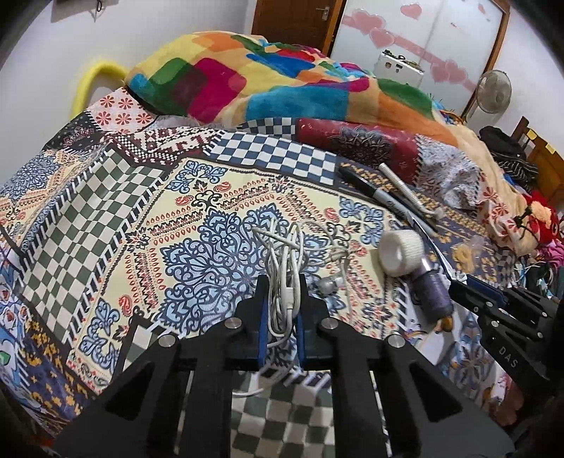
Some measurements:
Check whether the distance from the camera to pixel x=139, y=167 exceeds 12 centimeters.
yes
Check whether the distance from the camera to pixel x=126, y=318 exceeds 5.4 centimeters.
yes
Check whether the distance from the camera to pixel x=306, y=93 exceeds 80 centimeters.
no
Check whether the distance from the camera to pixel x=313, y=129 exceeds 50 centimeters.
no
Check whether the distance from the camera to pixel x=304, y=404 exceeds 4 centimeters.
yes
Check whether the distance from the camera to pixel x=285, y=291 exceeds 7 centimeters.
yes
